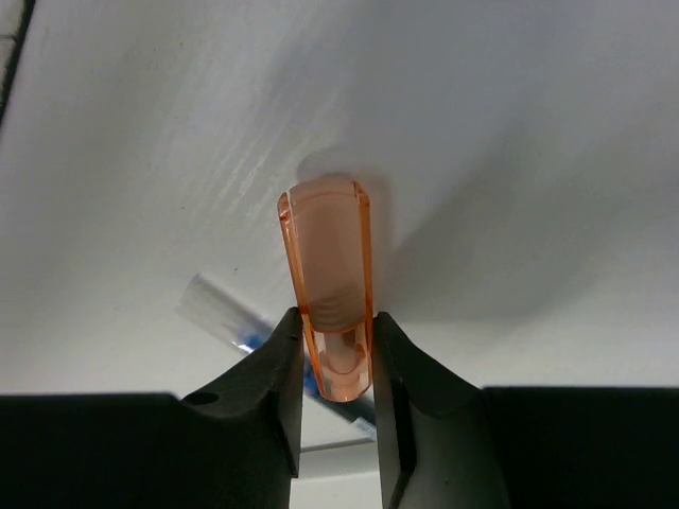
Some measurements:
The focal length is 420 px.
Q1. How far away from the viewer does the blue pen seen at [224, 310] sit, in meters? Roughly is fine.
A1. That's 0.16 m.

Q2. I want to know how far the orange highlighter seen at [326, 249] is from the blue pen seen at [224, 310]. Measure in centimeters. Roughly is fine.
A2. Looks like 6 cm.

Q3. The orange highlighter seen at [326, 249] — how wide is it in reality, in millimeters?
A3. 25 mm wide.

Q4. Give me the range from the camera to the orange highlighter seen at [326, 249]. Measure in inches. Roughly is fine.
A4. 5 in, roughly.

